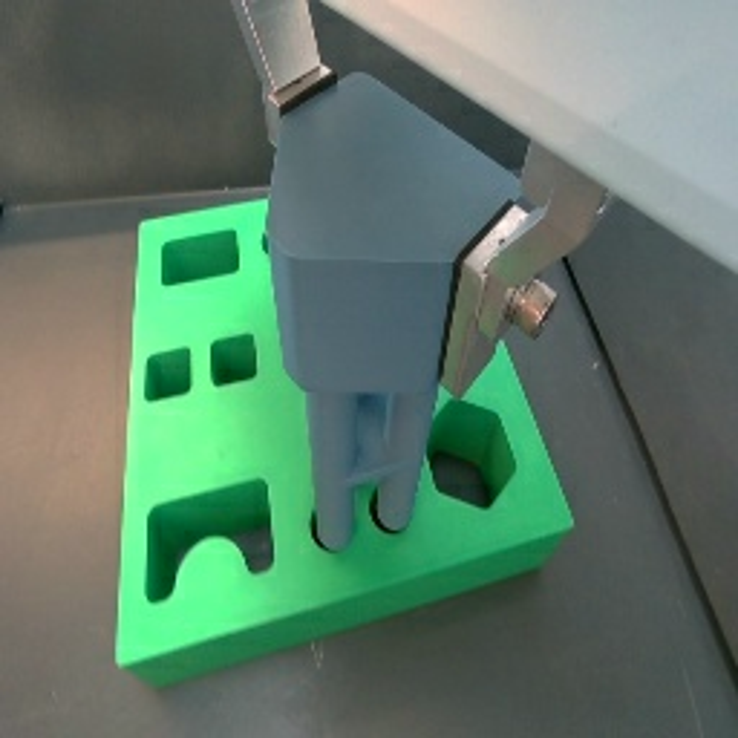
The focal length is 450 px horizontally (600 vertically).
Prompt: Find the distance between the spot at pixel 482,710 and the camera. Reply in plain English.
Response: The z-distance from the camera to the spot at pixel 482,710 is 24.0 cm.

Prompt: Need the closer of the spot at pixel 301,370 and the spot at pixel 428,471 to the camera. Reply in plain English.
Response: Of the spot at pixel 301,370 and the spot at pixel 428,471, the shallower in depth is the spot at pixel 301,370.

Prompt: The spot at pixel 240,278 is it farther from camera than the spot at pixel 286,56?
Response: Yes

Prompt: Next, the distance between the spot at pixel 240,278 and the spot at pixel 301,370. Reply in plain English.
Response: The spot at pixel 301,370 lies at a distance from the spot at pixel 240,278 of about 19.3 cm.

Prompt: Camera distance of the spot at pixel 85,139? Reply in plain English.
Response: The scene depth at the spot at pixel 85,139 is 38.7 cm.

